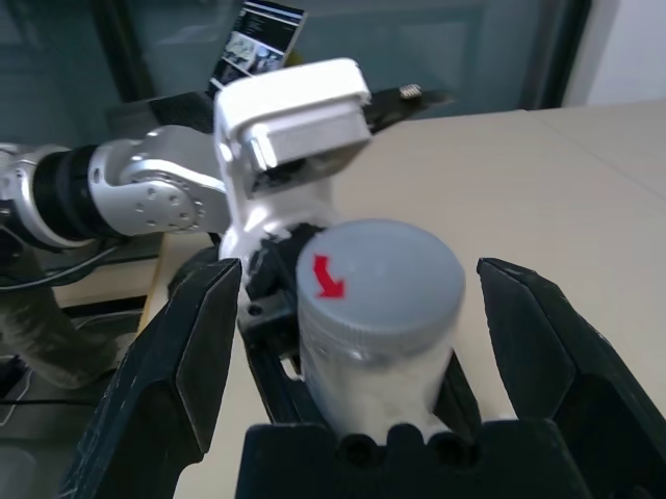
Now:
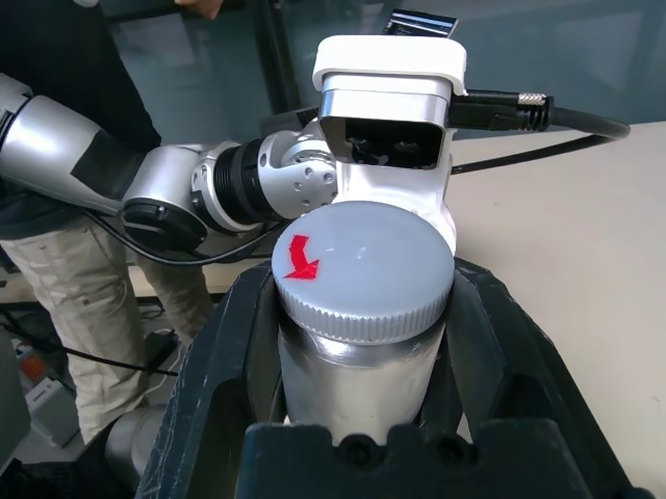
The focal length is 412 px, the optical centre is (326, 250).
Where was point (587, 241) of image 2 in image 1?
[429, 228]
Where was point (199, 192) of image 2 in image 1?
[11, 202]
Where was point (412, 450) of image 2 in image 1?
on the gripper
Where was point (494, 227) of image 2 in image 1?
[351, 218]
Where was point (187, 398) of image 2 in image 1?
on the gripper
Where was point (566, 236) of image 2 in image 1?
[412, 224]
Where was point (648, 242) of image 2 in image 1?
[475, 226]
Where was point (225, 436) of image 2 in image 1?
on the gripper
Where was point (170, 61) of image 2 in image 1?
out of view
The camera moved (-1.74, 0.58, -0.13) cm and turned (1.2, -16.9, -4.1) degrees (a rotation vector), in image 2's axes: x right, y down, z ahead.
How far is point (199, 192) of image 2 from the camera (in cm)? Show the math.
Match in image 1: (11, 202)
Lens distortion: small
With the camera's turn undone = (11, 202) rotated by (-1.2, 16.9, 4.1) degrees = (175, 202)
Shift in x = 175 - 199 = -24 px
Pixels from centre = 175 - 326 = -151 px
Depth = (focal length × move right - pixels from centre × move ahead) / shift = (412 × (-1.74) - (-151) × (-0.13)) / (-24) = (-716.88 - 19.63) / (-24) = -736.51 / (-24) = 30.7 cm
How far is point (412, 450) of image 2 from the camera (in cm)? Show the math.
Match in image 1: it moves with the camera, so can't triangulate
Estimated depth ≈ 6.0 cm
